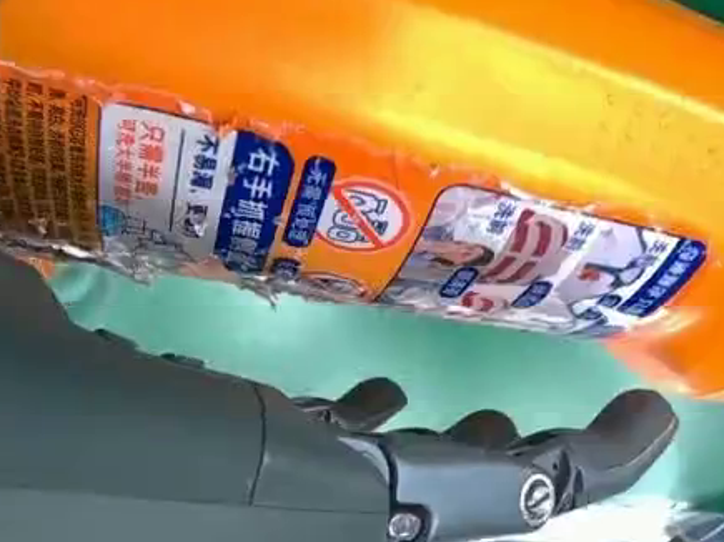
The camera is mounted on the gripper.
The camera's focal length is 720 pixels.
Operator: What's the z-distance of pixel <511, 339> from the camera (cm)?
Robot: 33 centimeters
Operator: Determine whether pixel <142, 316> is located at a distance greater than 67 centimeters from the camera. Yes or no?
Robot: no
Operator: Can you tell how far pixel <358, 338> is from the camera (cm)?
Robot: 36 centimeters
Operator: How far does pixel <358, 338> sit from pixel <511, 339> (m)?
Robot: 0.08 meters
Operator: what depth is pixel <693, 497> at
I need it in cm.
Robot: 64 centimeters
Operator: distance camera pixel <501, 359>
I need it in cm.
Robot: 36 centimeters
